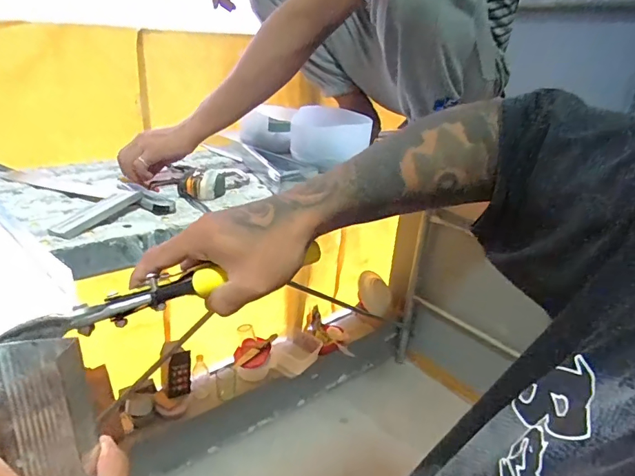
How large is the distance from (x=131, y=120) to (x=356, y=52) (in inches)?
25.95

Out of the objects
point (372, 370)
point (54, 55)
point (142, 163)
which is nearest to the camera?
point (142, 163)

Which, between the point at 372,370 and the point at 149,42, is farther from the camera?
the point at 372,370

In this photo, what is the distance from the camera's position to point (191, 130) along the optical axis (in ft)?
2.290

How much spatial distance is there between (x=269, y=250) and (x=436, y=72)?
59.3cm

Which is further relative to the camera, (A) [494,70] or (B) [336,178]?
(A) [494,70]

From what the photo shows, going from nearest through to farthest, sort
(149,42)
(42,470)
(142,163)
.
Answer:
(42,470) < (142,163) < (149,42)

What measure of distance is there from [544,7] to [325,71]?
0.676 meters

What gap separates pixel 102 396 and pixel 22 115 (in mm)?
882

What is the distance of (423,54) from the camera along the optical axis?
0.743 m

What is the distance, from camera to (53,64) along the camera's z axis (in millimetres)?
1032

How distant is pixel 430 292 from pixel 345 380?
0.563 m

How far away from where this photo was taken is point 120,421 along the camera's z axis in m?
1.405

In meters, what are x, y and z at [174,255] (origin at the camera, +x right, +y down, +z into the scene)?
(-0.111, 0.014, 0.330)

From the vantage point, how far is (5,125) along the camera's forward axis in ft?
3.403

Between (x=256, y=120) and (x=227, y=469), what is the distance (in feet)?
4.477

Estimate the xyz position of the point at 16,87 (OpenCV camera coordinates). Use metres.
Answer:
(-0.724, -0.362, 1.010)

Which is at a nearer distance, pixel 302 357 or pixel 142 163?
pixel 142 163

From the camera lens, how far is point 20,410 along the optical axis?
292mm

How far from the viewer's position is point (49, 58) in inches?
40.14

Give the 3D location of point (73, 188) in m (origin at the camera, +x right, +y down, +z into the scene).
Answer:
(-0.404, -0.082, 0.700)

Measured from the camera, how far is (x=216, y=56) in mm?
1300

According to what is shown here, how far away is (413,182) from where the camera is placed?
36.9 cm
